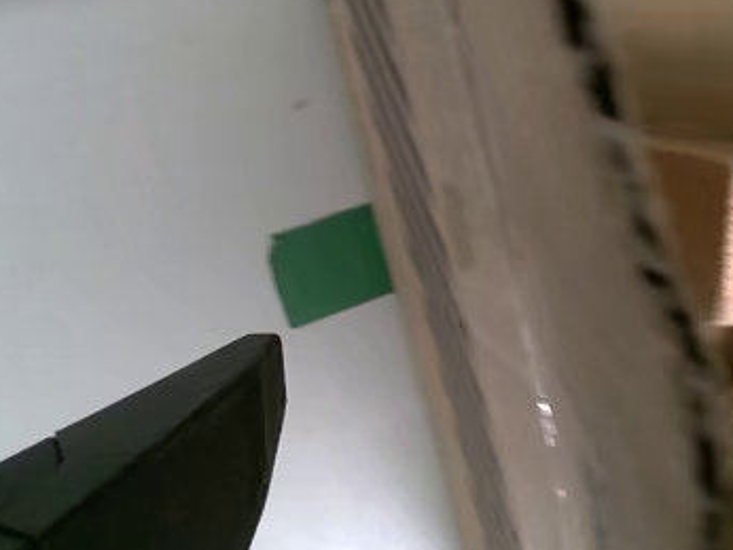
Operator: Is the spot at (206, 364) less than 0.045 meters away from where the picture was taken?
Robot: No.
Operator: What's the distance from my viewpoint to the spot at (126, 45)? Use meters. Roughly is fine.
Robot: Roughly 0.20 meters.
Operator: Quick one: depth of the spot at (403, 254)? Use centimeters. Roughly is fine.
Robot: Somewhere near 20 centimeters.
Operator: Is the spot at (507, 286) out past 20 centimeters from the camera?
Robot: No.
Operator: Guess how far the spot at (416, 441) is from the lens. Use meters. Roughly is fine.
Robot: Around 0.24 meters.
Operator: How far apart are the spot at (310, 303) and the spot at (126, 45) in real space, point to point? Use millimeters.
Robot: roughly 78 millimeters
